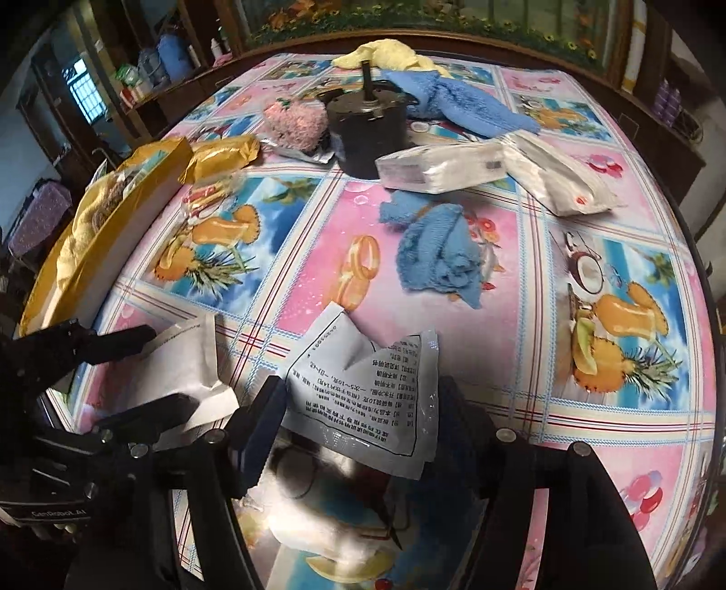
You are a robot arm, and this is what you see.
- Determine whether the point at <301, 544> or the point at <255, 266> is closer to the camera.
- The point at <301, 544>
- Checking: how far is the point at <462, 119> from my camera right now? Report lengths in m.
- Around 0.206 meters
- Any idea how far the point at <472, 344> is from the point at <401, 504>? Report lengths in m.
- Around 0.084 meters
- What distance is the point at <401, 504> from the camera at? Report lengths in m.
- Around 0.101 meters
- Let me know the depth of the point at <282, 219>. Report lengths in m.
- Around 0.186 meters
